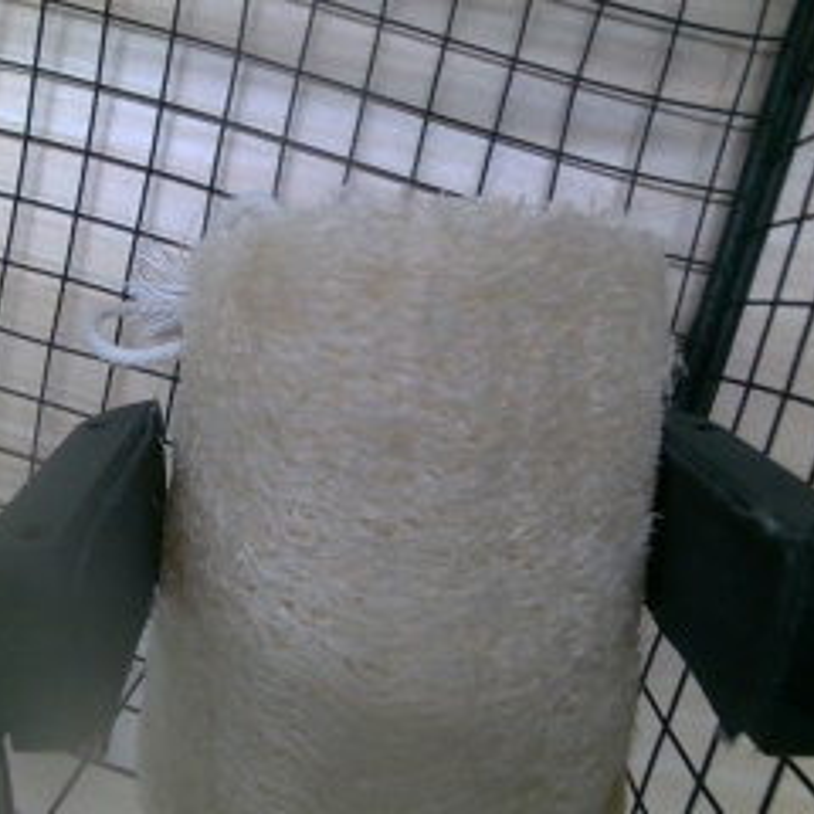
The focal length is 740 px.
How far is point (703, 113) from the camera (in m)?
0.128
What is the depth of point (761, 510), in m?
0.069
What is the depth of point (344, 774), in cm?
7.3
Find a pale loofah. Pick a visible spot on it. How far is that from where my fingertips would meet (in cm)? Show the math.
Where the fingertips would meet: pixel (382, 449), depth ≈ 11.2 cm
Pale loofah: pixel (429, 361), depth ≈ 6.8 cm
Ahead = object depth − fingertip depth = 6.8 − 11.2 = -4.4 cm
Right of the fingertips ≈ 0.1 cm
Down from the fingertips ≈ -1.1 cm
Straight-line distance = √(ahead² + right² + down²) = √((-4.4)² + 0.1² + (-1.1)²) = 4.5 cm
